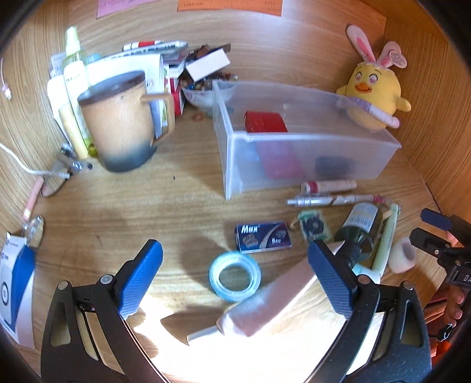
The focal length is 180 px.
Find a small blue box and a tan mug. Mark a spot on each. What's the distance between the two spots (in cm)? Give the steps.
Small blue box: at (263, 236), depth ≈ 15.7 cm
Tan mug: at (120, 121), depth ≈ 15.5 cm
Difference in the image plane ≈ 18.7 cm
Depth difference = 15.7 − 15.5 = 0.2 cm
Total distance = √(difference in the image plane² + depth difference²) = √(18.7² + 0.2²) = 18.7 cm
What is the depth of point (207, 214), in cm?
17.8
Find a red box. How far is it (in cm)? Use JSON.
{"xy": [265, 121], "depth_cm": 25.1}
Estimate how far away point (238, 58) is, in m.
0.309
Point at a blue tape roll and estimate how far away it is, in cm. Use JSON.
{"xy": [234, 276], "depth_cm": 13.9}
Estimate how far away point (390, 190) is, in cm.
21.7
